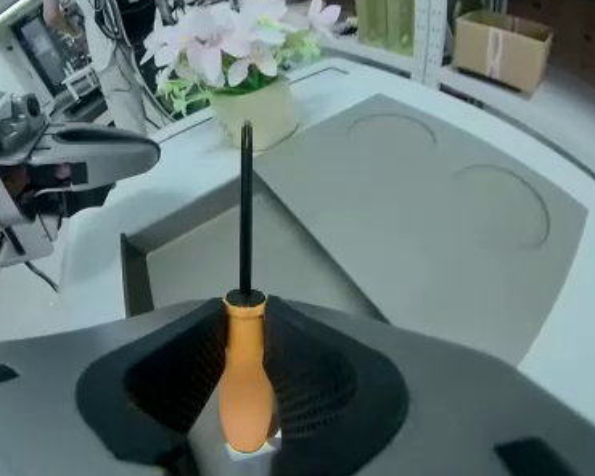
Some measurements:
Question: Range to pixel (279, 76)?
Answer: 24.8 centimeters

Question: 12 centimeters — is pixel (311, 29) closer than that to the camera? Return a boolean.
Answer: false

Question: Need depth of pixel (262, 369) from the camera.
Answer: 11.3 centimeters

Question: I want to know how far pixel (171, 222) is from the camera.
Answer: 21.2 centimeters

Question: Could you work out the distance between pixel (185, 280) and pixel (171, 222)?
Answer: 5.8 centimeters

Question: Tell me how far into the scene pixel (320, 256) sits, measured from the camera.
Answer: 20.0 centimeters

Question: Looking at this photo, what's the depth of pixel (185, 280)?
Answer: 20.1 centimeters

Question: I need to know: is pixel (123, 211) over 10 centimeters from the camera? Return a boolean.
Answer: true

